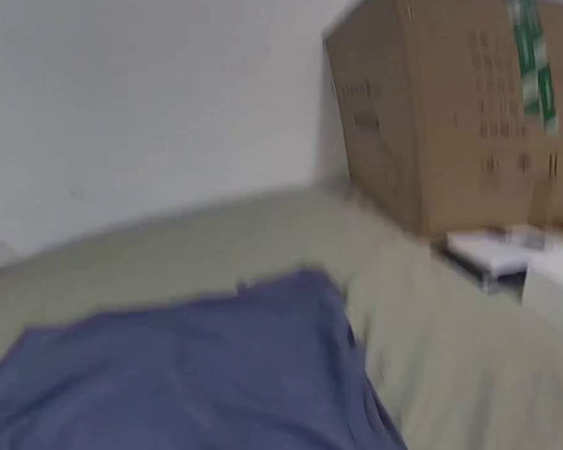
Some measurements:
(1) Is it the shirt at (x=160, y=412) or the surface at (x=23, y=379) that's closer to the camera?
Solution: shirt at (x=160, y=412)
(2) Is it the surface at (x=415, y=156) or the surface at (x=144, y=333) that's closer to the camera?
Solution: surface at (x=144, y=333)
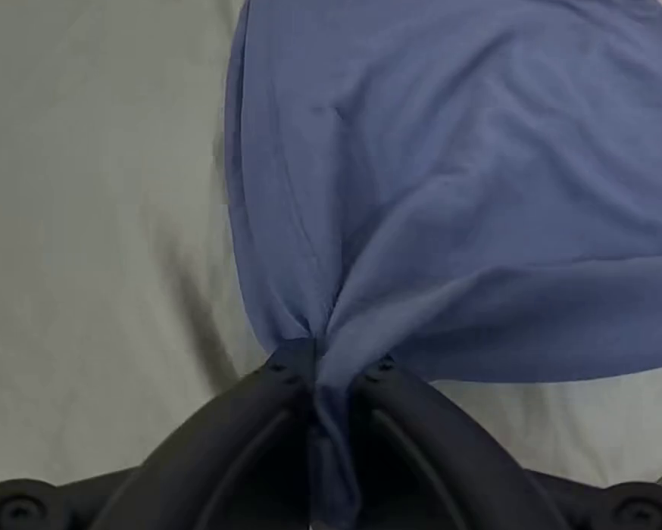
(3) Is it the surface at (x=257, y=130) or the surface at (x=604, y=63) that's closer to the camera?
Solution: surface at (x=257, y=130)
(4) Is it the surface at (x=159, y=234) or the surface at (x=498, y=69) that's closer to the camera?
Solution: surface at (x=159, y=234)
